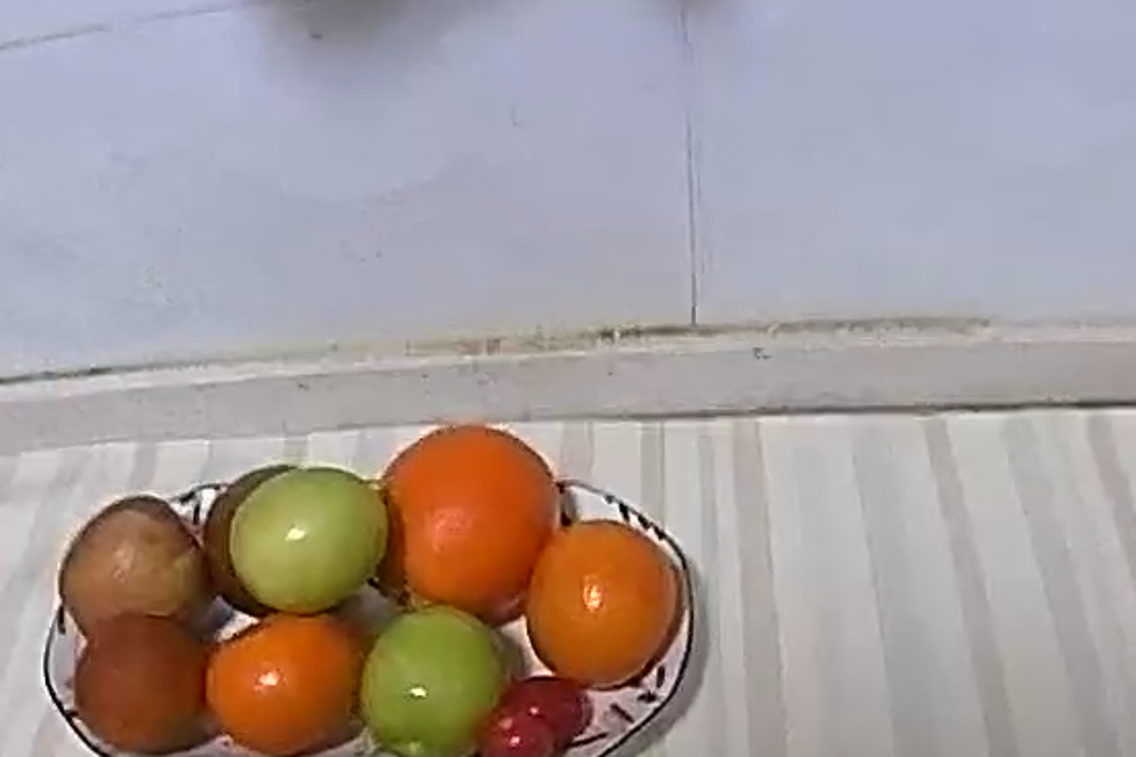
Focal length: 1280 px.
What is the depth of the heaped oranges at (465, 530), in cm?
49.9
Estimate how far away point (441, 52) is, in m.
0.47
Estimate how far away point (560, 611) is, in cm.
45.5
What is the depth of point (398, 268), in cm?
55.7
